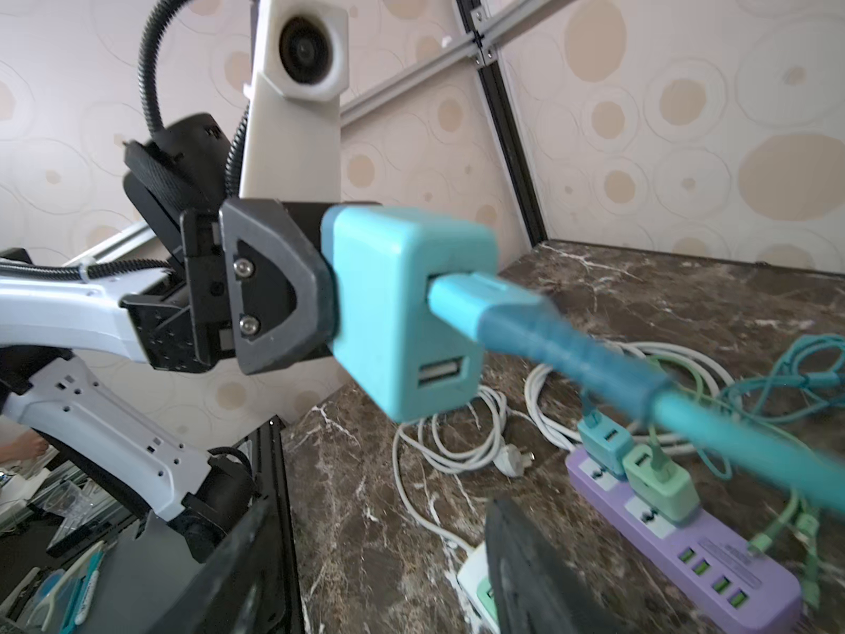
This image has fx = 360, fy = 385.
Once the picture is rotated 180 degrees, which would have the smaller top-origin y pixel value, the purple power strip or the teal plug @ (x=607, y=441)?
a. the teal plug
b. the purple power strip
b.
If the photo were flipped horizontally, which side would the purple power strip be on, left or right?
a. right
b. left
b.
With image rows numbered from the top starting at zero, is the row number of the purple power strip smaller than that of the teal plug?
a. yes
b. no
b.
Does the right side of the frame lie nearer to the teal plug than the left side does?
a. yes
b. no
a.
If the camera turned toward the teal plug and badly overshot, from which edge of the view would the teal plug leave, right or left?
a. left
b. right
a.
